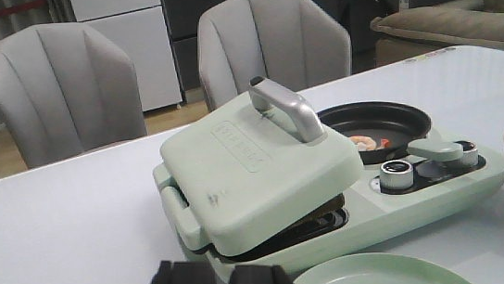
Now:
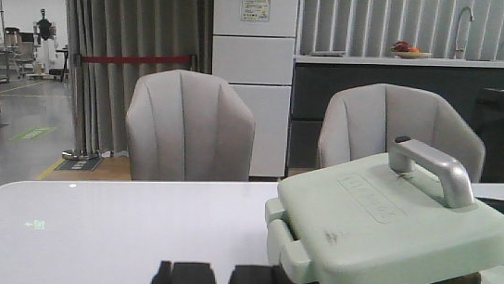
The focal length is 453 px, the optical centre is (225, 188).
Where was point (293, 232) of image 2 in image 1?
[184, 197]
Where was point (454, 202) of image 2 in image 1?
[307, 136]
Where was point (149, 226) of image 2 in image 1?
[50, 220]
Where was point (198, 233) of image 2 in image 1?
[101, 212]
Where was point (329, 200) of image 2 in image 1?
[207, 157]
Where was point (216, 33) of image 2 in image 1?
out of view
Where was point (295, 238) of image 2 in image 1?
[186, 203]
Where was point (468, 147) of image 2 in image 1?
[334, 38]
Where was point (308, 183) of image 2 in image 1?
[186, 142]
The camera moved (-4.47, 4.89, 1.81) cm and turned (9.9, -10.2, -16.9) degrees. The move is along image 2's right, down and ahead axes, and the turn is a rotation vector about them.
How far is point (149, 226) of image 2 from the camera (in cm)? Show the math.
Match in image 1: (50, 220)
Lens distortion: small
Corrected for the turn = (50, 220) rotated by (-9.9, 10.2, 16.9) degrees = (122, 256)
Disparity in y = 256 − 226 = 30 px
Pixels from centre = 256 − 188 = 68 px
Depth = (focal length × move down − pixels from centre × move ahead) ÷ disparity = (453 × 4.89 − 68 × 1.81) ÷ 30 = (2215.17 − 123.08) ÷ 30 = 2092.09 ÷ 30 = 69.7 cm
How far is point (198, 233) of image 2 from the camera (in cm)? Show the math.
Match in image 1: (101, 212)
Lens distortion: small
Corrected for the turn = (101, 212) rotated by (-9.9, 10.2, 16.9) degrees = (169, 264)
Disparity in y = 264 − 233 = 31 px
Pixels from centre = 264 − 188 = 76 px
Depth = (focal length × move down − pixels from centre × move ahead) ÷ disparity = (453 × 4.89 − 76 × 1.81) ÷ 31 = (2215.17 − 137.56) ÷ 31 = 2077.61 ÷ 31 = 67.0 cm
